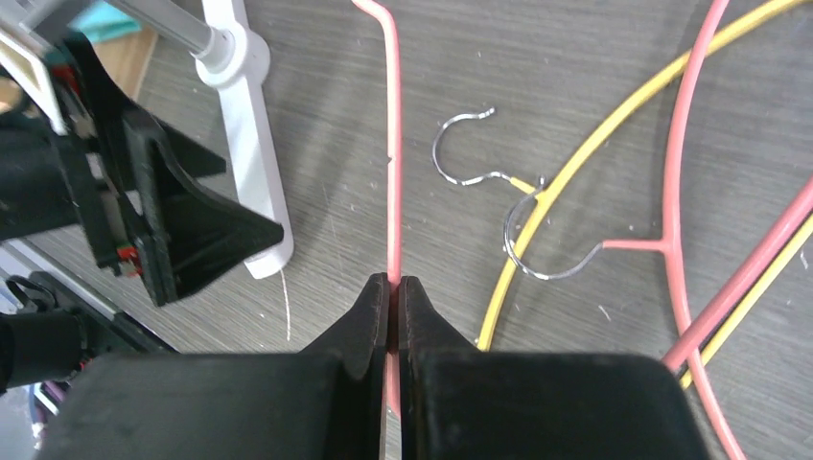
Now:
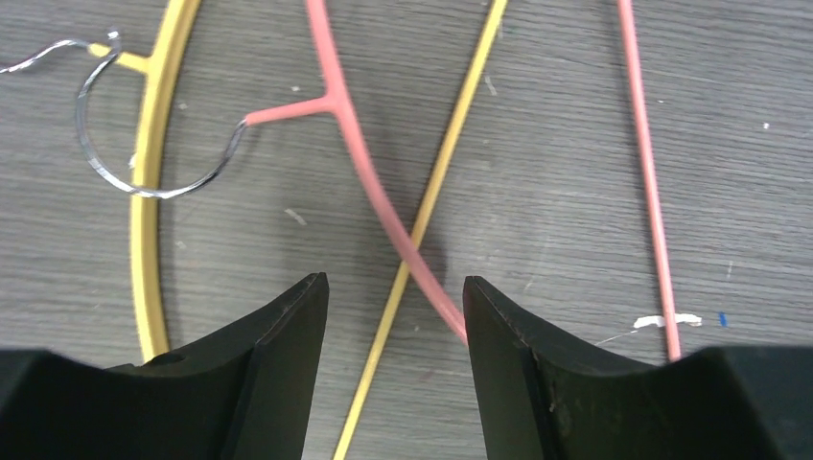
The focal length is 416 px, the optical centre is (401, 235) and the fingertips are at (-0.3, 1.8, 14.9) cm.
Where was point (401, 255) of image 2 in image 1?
[689, 365]
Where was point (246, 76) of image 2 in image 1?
[598, 212]
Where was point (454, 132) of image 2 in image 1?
[759, 288]
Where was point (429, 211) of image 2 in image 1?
[720, 341]
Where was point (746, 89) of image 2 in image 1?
out of view
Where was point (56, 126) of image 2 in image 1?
[468, 215]
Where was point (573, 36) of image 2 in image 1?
out of view
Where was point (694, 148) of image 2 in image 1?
out of view
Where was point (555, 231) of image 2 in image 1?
out of view
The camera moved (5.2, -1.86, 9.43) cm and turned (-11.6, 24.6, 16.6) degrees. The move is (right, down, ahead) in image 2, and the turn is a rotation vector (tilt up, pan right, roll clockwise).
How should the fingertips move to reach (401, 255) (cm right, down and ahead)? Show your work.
In image 1: (689, 365)
Lens distortion: small
Without the rotation = (689, 365) rotated by (11.6, -24.6, -16.6) degrees = (482, 215)
Disparity in x = 482 - 401 = 81 px
Pixels from centre = 482 - 401 = 81 px
Depth = (focal length · move right - pixels from centre · move ahead) / disparity = (416 · 5.2 - 81 · 9.43) / 81 = (2163.2 - 763.83) / 81 = 1399.37 / 81 = 17.3 cm
Right of the camera = (x - centre x) · depth / focal length = (401 - 401) · 17.3 / 416 = 0.0 cm
Down from the camera = (y - centre y) · depth / focal length = (255 - 235) · 17.3 / 416 = 0.8 cm
Offset = (right, down, depth) - fingertips = (0.0, 0.8, 17.3) - (-0.3, 1.8, 14.9) = (0.3, -1.0, 2.4) cm
Between the fingers? no
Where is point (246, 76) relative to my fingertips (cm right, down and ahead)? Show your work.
In image 1: (598, 212)
Lens distortion: small
Without the rotation = (598, 212) rotated by (11.6, -24.6, -16.6) degrees = (386, 103)
Disparity in x = 386 - 246 = 140 px
Pixels from centre = 386 - 401 = -15 px
Depth = (focal length · move right - pixels from centre · move ahead) / disparity = (416 · 5.2 - (-15) · 9.43) / 140 = (2163.2 - (-141.45)) / 140 = 2304.65 / 140 = 16.5 cm
Right of the camera = (x - centre x) · depth / focal length = (246 - 401) · 16.5 / 416 = -6.1 cm
Down from the camera = (y - centre y) · depth / focal length = (76 - 235) · 16.5 / 416 = -6.3 cm
Offset = (right, down, depth) - fingertips = (-6.1, -6.3, 16.5) - (-0.3, 1.8, 14.9) = (-5.8, -8.1, 1.6) cm
Between the fingers? no
